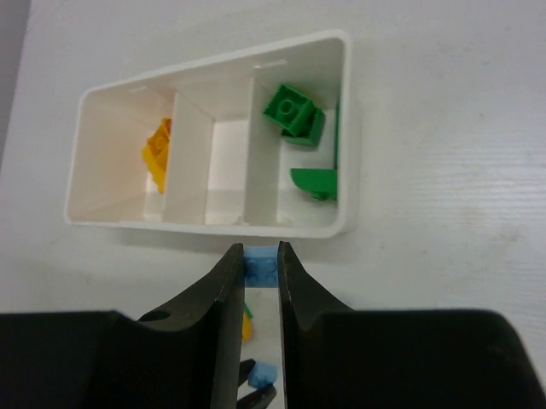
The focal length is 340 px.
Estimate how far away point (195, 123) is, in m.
0.347
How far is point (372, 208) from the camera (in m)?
0.292
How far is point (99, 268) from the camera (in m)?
0.437
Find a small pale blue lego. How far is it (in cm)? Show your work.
Location: (260, 259)
Edges: (261, 246), (261, 287)
Apparent span = 287 - 246 = 41 px
True span ≈ 1.7 cm
Distance from the camera = focal length · true span / apparent span = 340 · 1.7 / 41 = 14.1 cm
